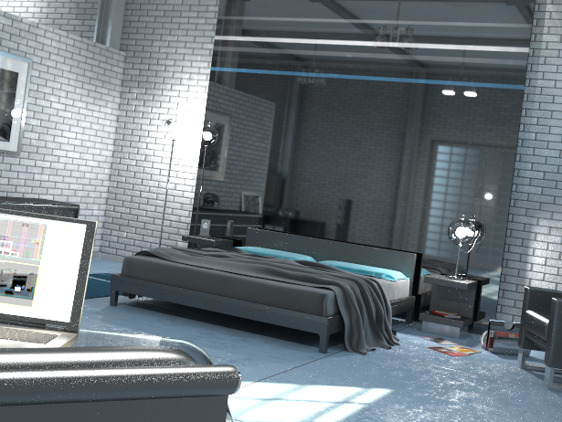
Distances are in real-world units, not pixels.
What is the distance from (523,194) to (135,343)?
627 cm

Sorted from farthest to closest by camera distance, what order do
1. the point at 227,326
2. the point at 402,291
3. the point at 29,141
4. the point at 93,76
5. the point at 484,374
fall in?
the point at 93,76 > the point at 29,141 > the point at 402,291 > the point at 227,326 > the point at 484,374

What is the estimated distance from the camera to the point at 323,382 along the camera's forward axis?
4965 mm

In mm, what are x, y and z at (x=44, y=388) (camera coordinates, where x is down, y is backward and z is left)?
(145, -666, 193)

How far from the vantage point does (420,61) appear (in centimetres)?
797

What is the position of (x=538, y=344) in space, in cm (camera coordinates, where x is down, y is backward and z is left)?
(96, -592, -185)

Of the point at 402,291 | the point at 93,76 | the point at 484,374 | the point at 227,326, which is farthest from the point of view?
the point at 93,76

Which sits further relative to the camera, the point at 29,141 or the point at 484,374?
the point at 29,141

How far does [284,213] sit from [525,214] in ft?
7.97

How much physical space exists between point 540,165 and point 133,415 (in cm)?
737

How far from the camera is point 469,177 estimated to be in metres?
7.75

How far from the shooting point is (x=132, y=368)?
2.37 feet

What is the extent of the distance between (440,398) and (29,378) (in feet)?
14.9

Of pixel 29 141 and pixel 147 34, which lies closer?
pixel 29 141

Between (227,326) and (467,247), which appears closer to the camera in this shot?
(227,326)

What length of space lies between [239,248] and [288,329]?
1605 millimetres

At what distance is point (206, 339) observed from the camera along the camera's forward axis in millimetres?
5780

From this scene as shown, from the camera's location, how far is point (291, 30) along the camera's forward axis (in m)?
8.57

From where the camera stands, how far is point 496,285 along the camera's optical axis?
7617 mm

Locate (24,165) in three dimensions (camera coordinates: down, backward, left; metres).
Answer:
(-0.47, -8.39, 2.68)

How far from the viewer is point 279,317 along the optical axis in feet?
19.5

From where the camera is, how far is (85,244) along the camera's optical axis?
6.45 feet

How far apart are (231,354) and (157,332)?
2.30 feet
